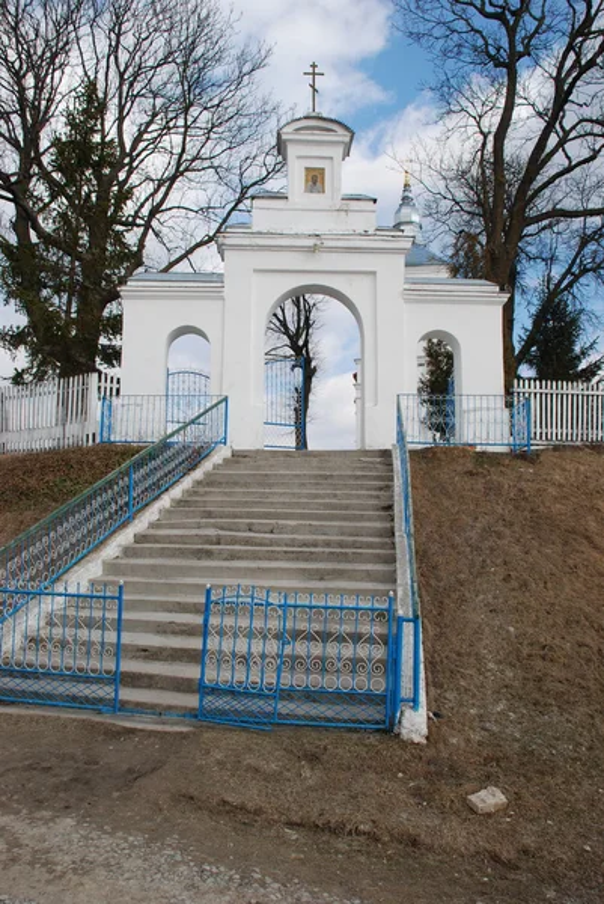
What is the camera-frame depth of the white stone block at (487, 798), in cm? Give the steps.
Opposite edges: (471, 809), (504, 794)
Real size parallel to the image plane ≈ 22.9 cm
Apparent size = √((504 − 471)² + (809 − 794)²) = 36 px
Focal length ≈ 720 px
Depth = focal length × real size ÷ apparent size = 720 × 22.9 ÷ 36 = 458.0 cm
